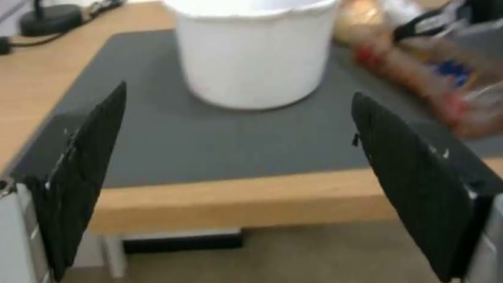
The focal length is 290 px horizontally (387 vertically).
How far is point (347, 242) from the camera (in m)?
1.203
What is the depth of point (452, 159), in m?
0.080
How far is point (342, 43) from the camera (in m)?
0.496
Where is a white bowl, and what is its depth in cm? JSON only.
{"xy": [255, 29], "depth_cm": 31.2}
